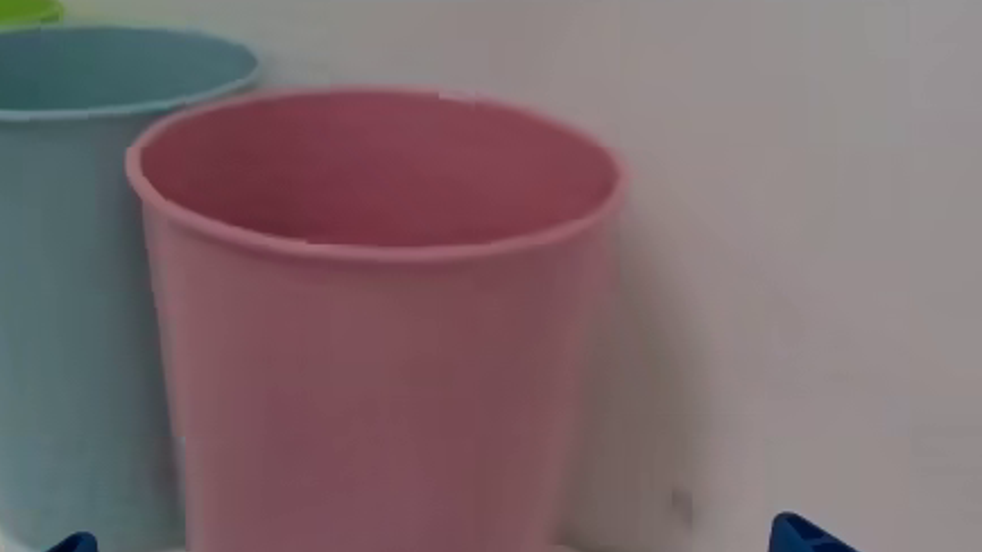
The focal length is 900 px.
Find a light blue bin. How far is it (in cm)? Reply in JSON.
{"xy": [26, 225], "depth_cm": 33.8}
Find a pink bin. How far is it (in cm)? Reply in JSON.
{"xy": [372, 365], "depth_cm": 25.1}
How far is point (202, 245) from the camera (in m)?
0.246
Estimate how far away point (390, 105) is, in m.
0.368
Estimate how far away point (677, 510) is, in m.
0.410
